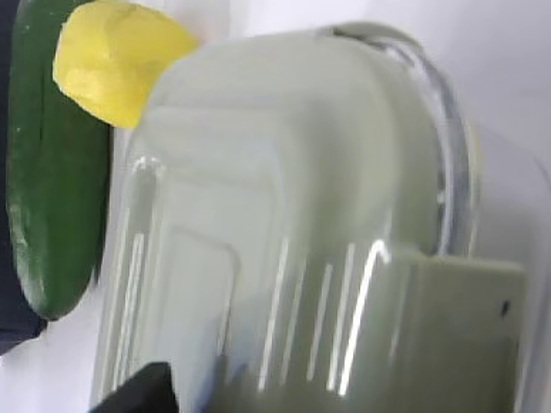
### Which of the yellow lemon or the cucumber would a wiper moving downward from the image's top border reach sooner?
the yellow lemon

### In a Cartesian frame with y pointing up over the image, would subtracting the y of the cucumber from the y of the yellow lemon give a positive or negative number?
positive

